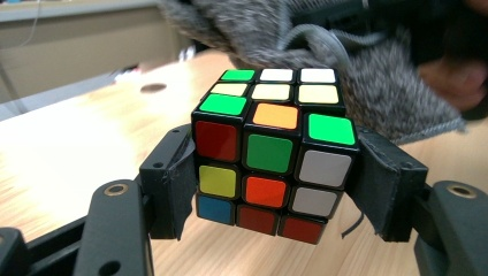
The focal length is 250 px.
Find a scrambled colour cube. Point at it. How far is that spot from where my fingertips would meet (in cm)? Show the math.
Where the fingertips would meet: at (265, 142), depth ≈ 11.2 cm
Scrambled colour cube: at (271, 152), depth ≈ 8.5 cm
Forward = object depth - fingertip depth = 8.5 - 11.2 = -2.7 cm
Right of the fingertips ≈ -0.1 cm
Down from the fingertips ≈ 0.3 cm
Total distance = √(forward² + right² + down²) = √((-2.7)² + (-0.1)² + 0.3²) = 2.7 cm
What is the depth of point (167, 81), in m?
0.49
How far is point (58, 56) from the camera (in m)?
1.31
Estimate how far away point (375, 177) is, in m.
0.08
